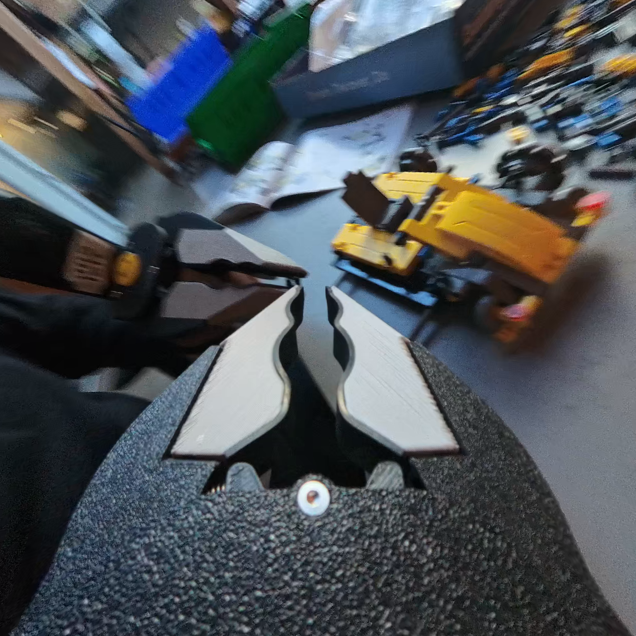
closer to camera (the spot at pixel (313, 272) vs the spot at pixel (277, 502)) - the spot at pixel (277, 502)
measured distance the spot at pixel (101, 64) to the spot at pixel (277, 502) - 6360 mm
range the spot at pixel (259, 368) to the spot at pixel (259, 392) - 9 mm
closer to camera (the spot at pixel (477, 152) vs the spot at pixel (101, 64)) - the spot at pixel (477, 152)
